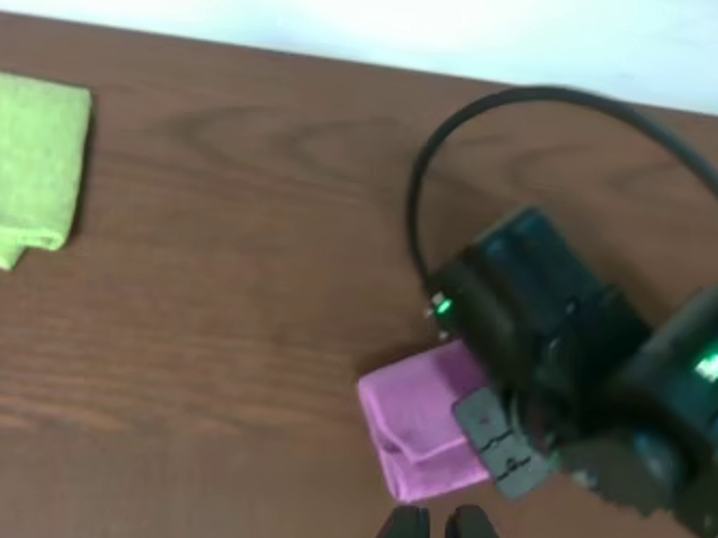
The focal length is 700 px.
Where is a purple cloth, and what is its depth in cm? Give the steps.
Location: (411, 390)
Edge pixels: (412, 358), (455, 486)
Apparent span = sqrt((455 - 412)^2 + (486 - 358)^2) = 135 px
Physical span ≈ 8.6 cm
Depth = focal length * physical span / apparent span = 700 * 8.6 / 135 = 44.6 cm
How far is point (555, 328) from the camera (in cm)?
28.1
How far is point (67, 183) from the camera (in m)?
0.513
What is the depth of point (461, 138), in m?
0.651
